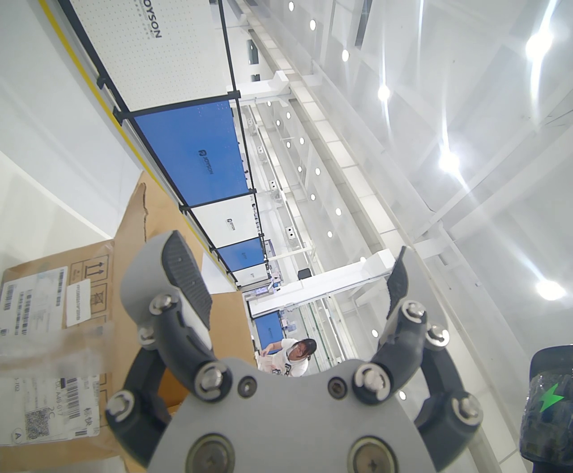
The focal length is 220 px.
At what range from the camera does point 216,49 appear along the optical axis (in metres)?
1.72

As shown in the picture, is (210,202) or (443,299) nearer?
(210,202)

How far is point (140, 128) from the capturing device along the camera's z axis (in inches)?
80.06

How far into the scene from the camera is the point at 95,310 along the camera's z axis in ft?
0.74

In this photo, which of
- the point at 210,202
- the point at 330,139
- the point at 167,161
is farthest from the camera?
the point at 330,139

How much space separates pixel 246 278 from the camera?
219.30 inches

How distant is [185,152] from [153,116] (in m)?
0.46

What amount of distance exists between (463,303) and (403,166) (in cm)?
334.6

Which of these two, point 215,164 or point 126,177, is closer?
point 126,177

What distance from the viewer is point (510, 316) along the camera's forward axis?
3.63 meters

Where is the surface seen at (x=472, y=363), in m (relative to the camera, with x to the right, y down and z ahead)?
(3.765, 2.658, 4.180)

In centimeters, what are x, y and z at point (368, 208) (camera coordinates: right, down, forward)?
(203.8, -74.9, 571.0)

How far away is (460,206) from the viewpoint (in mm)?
4151

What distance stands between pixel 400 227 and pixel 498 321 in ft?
8.81

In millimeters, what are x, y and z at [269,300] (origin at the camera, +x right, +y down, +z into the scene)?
(-622, 1825, 6071)

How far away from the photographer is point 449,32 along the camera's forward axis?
3.36 m

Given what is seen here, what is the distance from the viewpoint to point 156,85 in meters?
1.80

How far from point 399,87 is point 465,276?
4325mm

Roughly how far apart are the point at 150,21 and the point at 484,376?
7273 mm

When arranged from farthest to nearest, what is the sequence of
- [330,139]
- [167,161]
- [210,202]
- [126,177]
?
1. [330,139]
2. [210,202]
3. [167,161]
4. [126,177]

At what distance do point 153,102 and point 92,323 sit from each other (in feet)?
7.84

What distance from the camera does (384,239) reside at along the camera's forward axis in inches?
211.18

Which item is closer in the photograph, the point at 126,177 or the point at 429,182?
the point at 126,177
